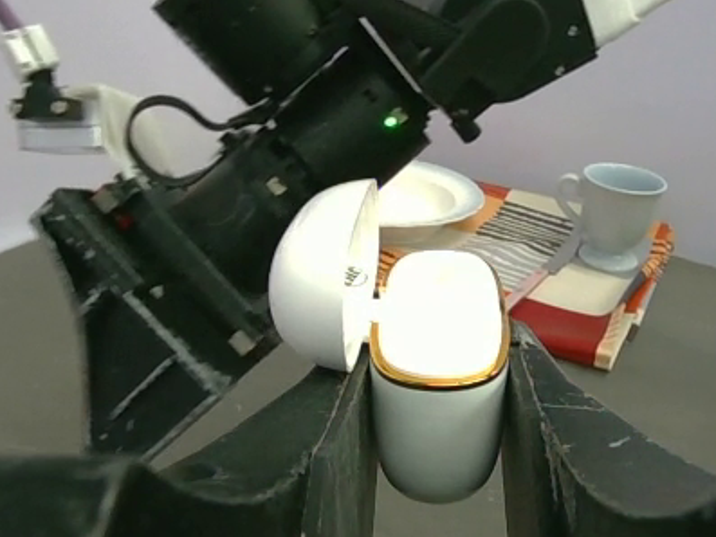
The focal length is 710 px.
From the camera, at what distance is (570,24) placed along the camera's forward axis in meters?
0.277

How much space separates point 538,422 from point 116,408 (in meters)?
0.238

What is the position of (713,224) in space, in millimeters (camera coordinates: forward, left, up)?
(789, -419, 52)

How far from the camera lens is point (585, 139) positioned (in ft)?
2.730

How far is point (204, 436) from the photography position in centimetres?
48.7

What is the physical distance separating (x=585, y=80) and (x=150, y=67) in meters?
0.504

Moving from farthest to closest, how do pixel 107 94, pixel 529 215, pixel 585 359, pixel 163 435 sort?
pixel 529 215 → pixel 585 359 → pixel 107 94 → pixel 163 435

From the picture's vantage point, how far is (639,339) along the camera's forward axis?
2.022 ft

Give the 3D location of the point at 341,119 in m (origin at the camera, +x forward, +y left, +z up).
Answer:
(0.287, 0.006, 0.060)

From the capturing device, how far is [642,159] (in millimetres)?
804

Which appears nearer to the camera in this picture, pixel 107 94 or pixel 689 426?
pixel 107 94

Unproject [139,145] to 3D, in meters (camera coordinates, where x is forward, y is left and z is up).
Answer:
(0.332, 0.099, 0.057)

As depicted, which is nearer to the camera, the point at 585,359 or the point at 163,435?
the point at 163,435

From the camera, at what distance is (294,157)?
293 millimetres

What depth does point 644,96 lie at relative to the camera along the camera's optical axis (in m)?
0.779

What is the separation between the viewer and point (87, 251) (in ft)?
0.905

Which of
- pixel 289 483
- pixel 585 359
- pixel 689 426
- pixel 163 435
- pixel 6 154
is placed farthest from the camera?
pixel 6 154

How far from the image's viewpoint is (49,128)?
311 millimetres

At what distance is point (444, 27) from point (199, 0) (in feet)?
0.298

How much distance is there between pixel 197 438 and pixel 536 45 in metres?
0.343

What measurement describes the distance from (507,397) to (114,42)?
29.99 inches

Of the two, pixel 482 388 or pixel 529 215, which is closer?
pixel 482 388

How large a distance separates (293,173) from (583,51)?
13.1 cm
